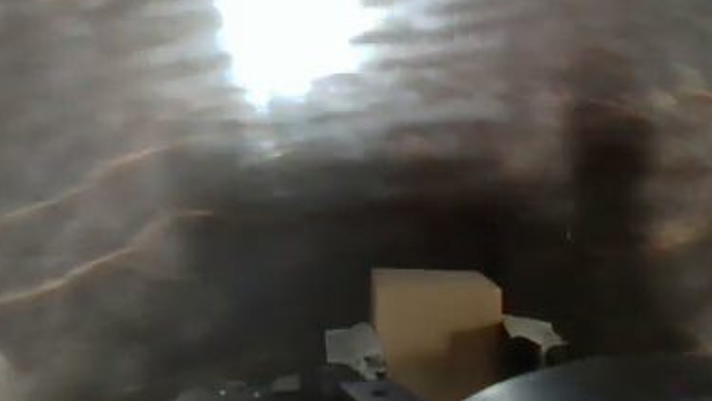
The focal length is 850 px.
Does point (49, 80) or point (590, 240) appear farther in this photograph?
point (590, 240)

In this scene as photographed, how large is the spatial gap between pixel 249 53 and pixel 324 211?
5.0cm

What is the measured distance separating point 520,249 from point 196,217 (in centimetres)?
9.5

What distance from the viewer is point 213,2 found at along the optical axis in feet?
0.77

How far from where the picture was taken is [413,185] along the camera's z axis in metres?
0.25

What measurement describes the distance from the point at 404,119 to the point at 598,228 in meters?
0.07

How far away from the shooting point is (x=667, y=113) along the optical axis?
25.5 cm

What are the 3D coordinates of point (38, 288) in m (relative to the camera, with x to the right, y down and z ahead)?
(-0.091, 0.026, 0.241)

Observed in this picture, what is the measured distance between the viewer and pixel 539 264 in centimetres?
25.6

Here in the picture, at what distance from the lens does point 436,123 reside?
0.811 ft

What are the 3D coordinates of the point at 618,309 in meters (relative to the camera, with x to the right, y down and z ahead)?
(0.077, 0.032, 0.261)

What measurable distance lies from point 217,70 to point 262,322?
7.4cm

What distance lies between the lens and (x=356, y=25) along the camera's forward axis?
0.24 m

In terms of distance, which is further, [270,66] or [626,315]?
[626,315]

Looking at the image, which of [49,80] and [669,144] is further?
[669,144]

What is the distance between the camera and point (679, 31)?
0.25 meters

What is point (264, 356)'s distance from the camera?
0.824ft

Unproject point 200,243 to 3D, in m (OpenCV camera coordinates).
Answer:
(-0.045, 0.013, 0.244)

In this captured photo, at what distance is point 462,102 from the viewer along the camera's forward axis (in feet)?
0.81

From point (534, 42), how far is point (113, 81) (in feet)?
0.40
